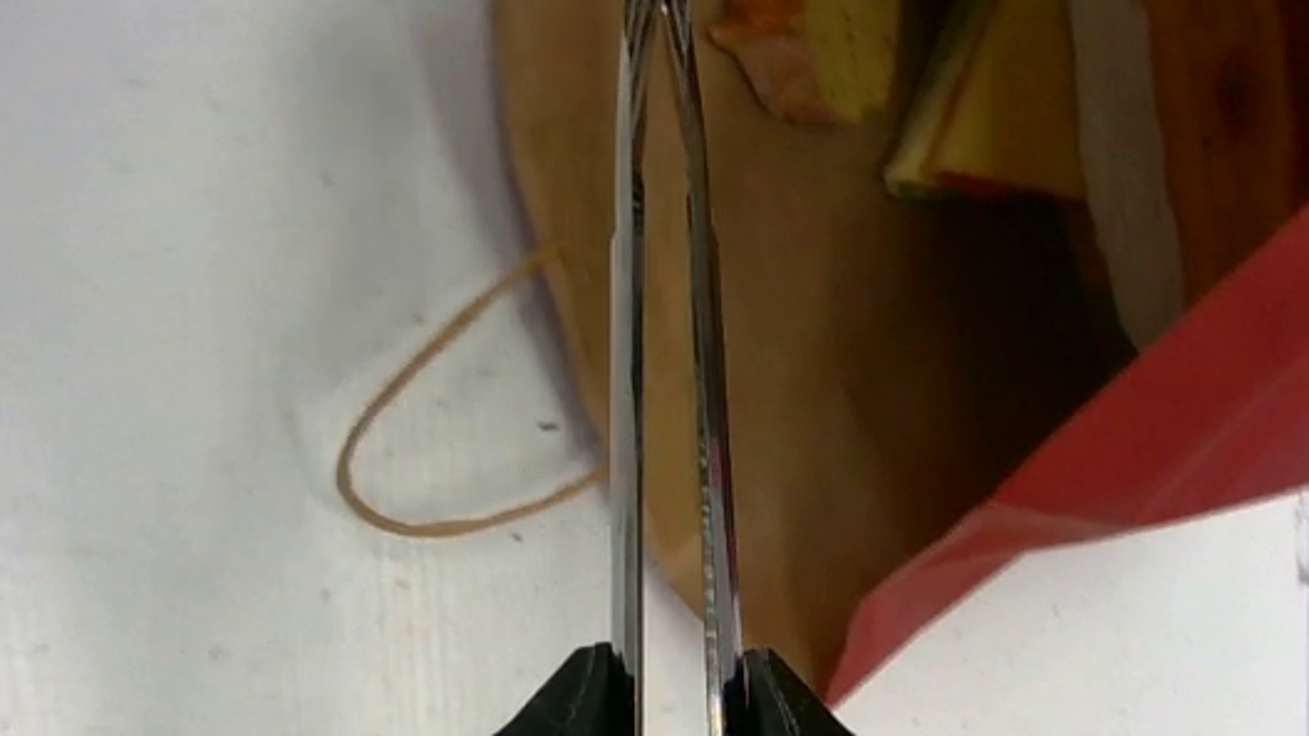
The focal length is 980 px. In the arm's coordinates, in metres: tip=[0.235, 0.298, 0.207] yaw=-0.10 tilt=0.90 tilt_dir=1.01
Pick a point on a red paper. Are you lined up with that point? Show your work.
Red paper: at (1245, 400)
Where the gripper would land if lowered straight down: (392, 505)
Offset right in the picture ≈ 0.155 m
Offset up in the picture ≈ 0.034 m
Picture right, in the arm's axes = (cos(yaw), sin(yaw)) = (cos(-0.10), sin(-0.10)) = (0.995, -0.100)
Picture up, in the arm's axes = (-sin(yaw), cos(yaw)) = (0.100, 0.995)
Move = offset right × picture right + offset up × picture up = 0.155 × (0.995, -0.100) + 0.034 × (0.100, 0.995) = (0.158, 0.018) m
New position = tip + move = (0.235, 0.298) + (0.158, 0.018) = (0.393, 0.316) m
Length of the move = √(0.158² + 0.018²) = 0.159 m
Lined up (within 0.02 m)? 0.159 ≥ 0.02, so no
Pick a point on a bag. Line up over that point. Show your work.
Bag: at (938, 422)
Where the gripper would land if lowered straight down: (392, 505)
Offset right in the picture ≈ 0.225 m
Offset up in the picture ≈ 0.025 m
Picture right, in the arm's axes = (cos(yaw), sin(yaw)) = (cos(-0.10), sin(-0.10)) = (0.995, -0.100)
Picture up, in the arm's axes = (-sin(yaw), cos(yaw)) = (0.100, 0.995)
Move = offset right × picture right + offset up × picture up = 0.225 × (0.995, -0.100) + 0.025 × (0.100, 0.995) = (0.226, 0.002) m
New position = tip + move = (0.235, 0.298) + (0.226, 0.002) = (0.461, 0.300) m
Length of the move = √(0.226² + 0.002²) = 0.226 m
Already lined up (within 0.02 m)? 0.226 ≥ 0.02, so no
